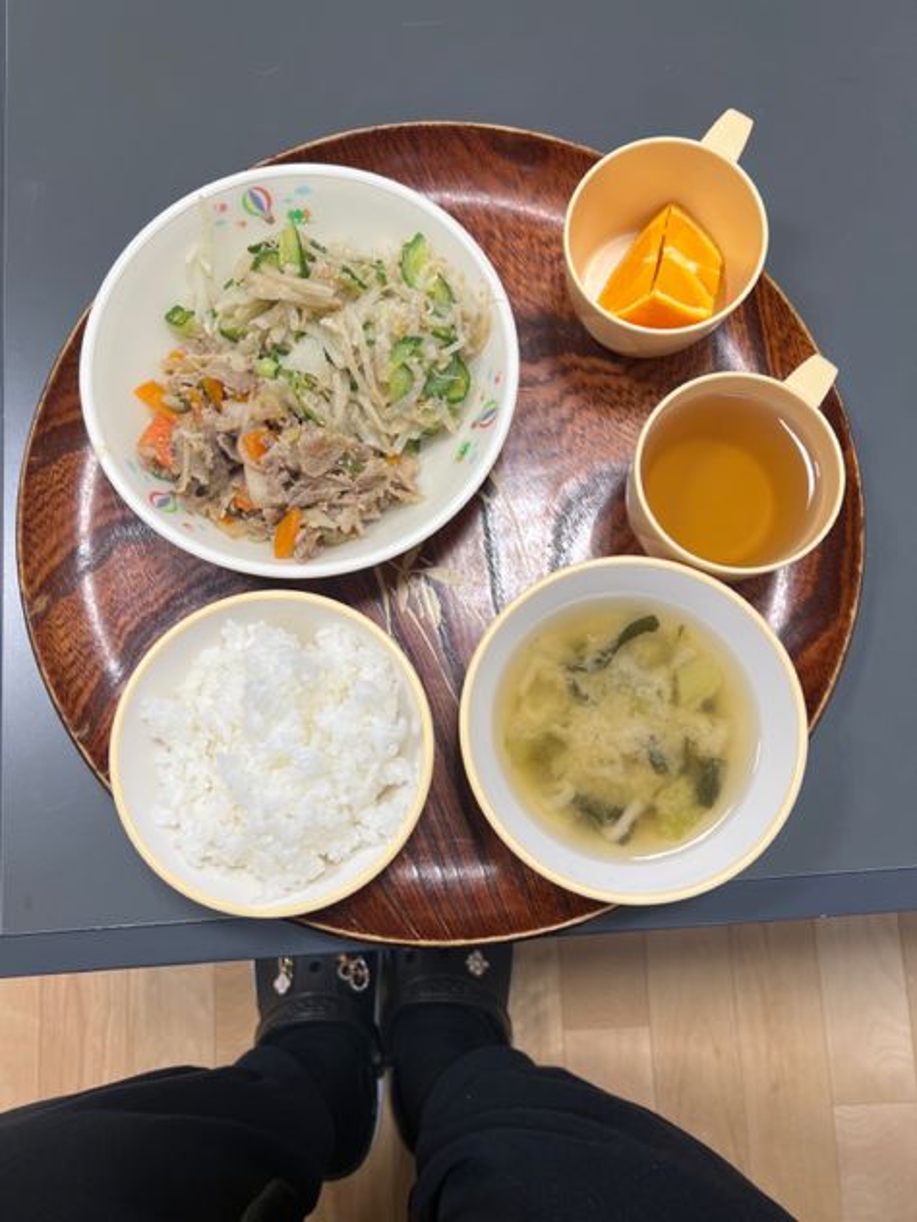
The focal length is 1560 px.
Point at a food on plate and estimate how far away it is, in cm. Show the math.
Pixel: (310, 387)
Opposite edges: (178, 488), (457, 275)
Apparent size = sqrt((457 - 178)**2 + (488 - 275)**2) = 351 px
True size ~ 13.3 cm
Depth = focal length * true size / apparent size = 1560 * 13.3 / 351 = 59.1 cm
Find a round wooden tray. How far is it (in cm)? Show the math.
Pixel: (471, 559)
Opposite edges: (82, 745), (790, 310)
Apparent size = sqrt((790 - 82)**2 + (745 - 310)**2) = 831 px
True size ~ 32.1 cm
Depth = focal length * true size / apparent size = 1560 * 32.1 / 831 = 60.3 cm
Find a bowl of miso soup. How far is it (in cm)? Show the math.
Pixel: (635, 731)
Opposite edges: (507, 608), (759, 851)
Apparent size = sqrt((759 - 507)**2 + (851 - 608)**2) = 350 px
True size ~ 13.2 cm
Depth = focal length * true size / apparent size = 1560 * 13.2 / 350 = 58.8 cm
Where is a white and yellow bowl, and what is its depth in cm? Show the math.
Pixel: (747, 801)
Opposite edges: (531, 588), (747, 863)
Apparent size = sqrt((747 - 531)**2 + (863 - 588)**2) = 350 px
True size ~ 12.6 cm
Depth = focal length * true size / apparent size = 1560 * 12.6 / 350 = 56.2 cm
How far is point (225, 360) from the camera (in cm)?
59.0
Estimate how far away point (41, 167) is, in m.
0.635
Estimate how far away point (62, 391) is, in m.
0.603
